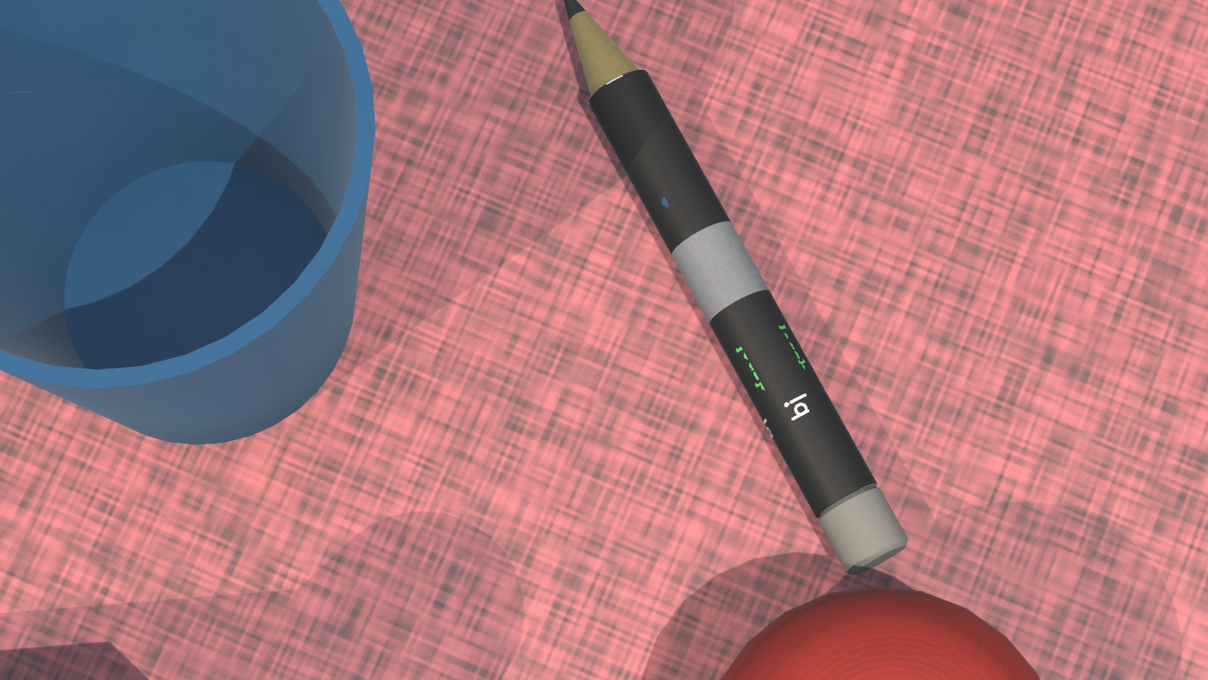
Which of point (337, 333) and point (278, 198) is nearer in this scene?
point (337, 333)

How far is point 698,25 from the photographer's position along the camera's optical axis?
530 millimetres

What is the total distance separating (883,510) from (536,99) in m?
0.11

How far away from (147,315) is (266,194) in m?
0.03

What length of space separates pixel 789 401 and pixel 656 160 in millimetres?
54

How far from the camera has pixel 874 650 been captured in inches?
17.37

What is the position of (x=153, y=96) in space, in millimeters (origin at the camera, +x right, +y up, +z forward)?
(-85, 46, 492)

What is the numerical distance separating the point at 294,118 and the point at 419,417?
2.58 inches

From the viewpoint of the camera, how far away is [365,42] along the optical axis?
0.53m

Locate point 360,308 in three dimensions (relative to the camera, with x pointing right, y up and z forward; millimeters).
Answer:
(-48, 6, 515)

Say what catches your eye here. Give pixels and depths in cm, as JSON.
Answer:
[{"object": "marker", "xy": [737, 303], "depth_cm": 50.1}]

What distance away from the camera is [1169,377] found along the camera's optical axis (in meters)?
0.51

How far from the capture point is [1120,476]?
50.5cm

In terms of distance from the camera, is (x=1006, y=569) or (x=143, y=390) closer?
(x=143, y=390)

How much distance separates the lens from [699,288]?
505 millimetres

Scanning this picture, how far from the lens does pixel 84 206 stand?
511mm

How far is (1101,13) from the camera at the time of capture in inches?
20.87

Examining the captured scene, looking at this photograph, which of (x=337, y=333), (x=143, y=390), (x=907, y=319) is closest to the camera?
(x=143, y=390)
